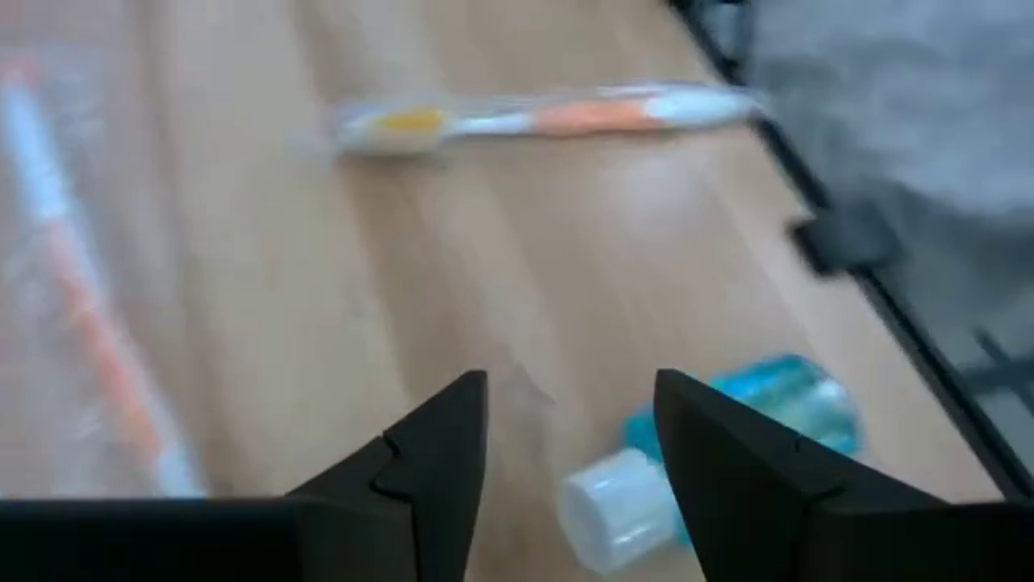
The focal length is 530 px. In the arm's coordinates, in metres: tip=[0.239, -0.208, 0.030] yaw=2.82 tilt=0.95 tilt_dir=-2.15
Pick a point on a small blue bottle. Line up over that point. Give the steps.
Small blue bottle: pixel (818, 408)
Spot straight below the gripper: (512, 439)
Gap right in the picture ≈ 0.087 m
Gap up in the picture ≈ 0.010 m
Picture right, in the arm's axes = (cos(yaw), sin(yaw)) = (cos(2.82), sin(2.82)) = (-0.949, 0.316)
Picture up, in the arm's axes = (-sin(yaw), cos(yaw)) = (-0.316, -0.949)
Move = gap right * picture right + gap up * picture up = 0.087 * (-0.949, 0.316) + 0.010 * (-0.316, -0.949) = (-0.086, 0.018) m
Goal = tip + move = (0.239, -0.208) + (-0.086, 0.018) = (0.153, -0.190) m
Length of the move = sqrt((-0.086)^2 + 0.018^2) = 0.088 m
Lined up to begin with (within 0.02 m)? 0.088 >= 0.02, so no
